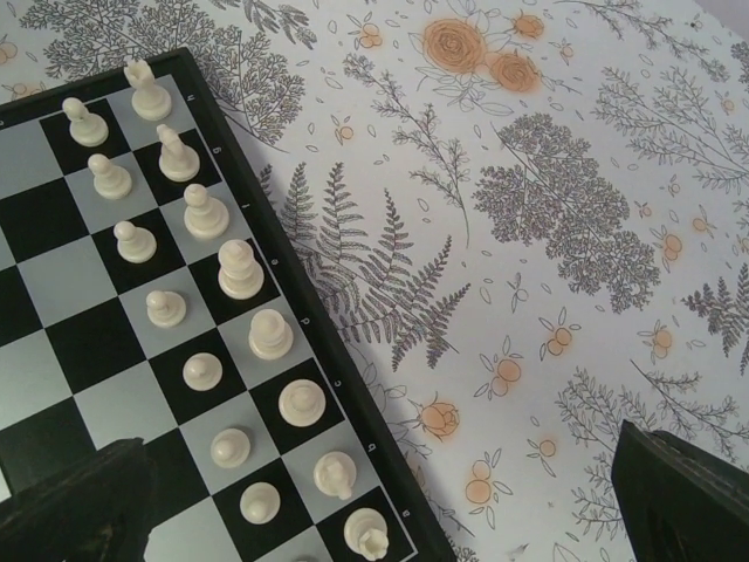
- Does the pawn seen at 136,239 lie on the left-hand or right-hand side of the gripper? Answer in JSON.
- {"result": "left"}
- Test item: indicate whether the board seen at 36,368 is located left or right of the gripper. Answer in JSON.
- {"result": "left"}
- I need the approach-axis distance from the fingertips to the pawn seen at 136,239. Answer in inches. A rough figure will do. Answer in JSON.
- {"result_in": 5}
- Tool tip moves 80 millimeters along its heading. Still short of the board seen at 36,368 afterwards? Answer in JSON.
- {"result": true}
